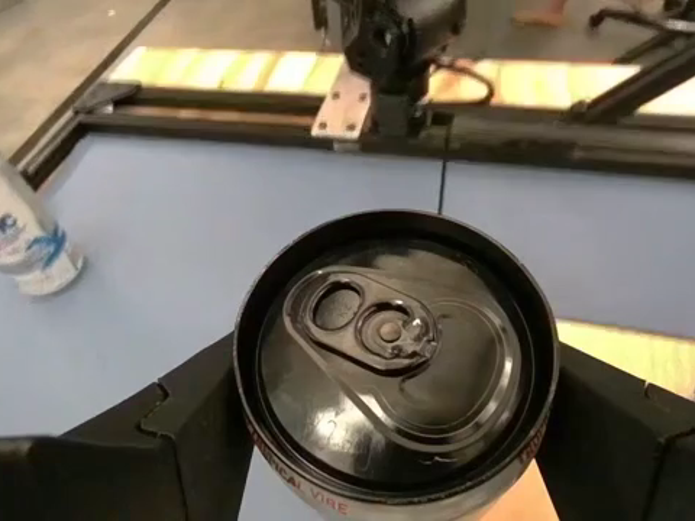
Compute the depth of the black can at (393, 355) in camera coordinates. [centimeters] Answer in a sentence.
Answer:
The distance between the lens and the black can at (393, 355) is 8.3 centimetres.
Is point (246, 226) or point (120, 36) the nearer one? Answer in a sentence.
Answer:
Depth-wise, of point (246, 226) and point (120, 36), the nearer is point (246, 226).
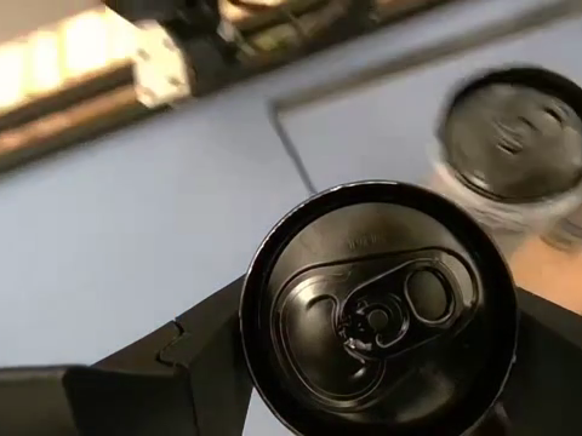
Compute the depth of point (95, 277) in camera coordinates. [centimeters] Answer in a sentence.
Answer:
The distance between the lens and point (95, 277) is 39.1 centimetres.
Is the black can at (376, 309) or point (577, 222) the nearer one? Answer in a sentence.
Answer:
Depth-wise, of the black can at (376, 309) and point (577, 222), the nearer is the black can at (376, 309).
